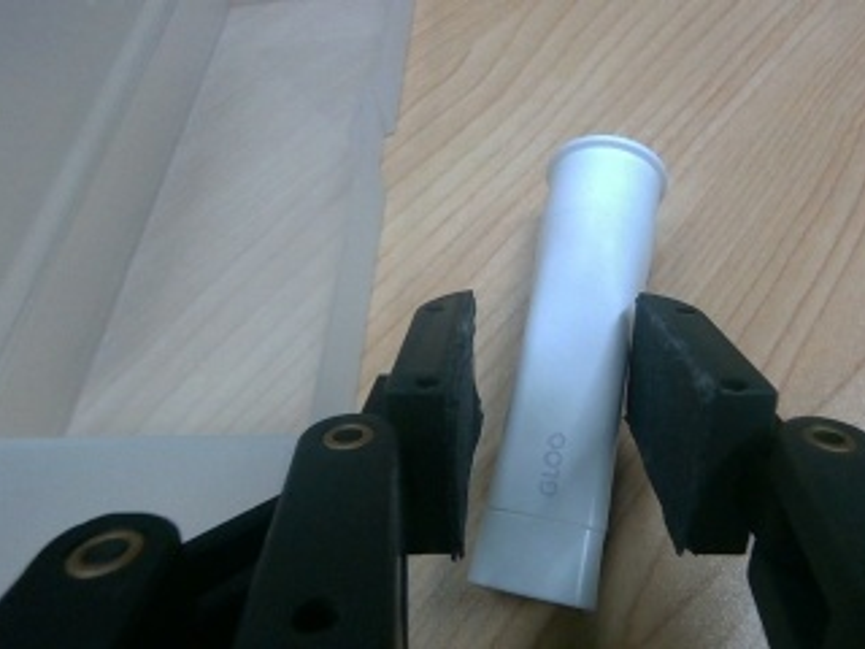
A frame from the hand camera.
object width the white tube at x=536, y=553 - 0.7 inches
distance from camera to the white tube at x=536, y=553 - 3.6 inches
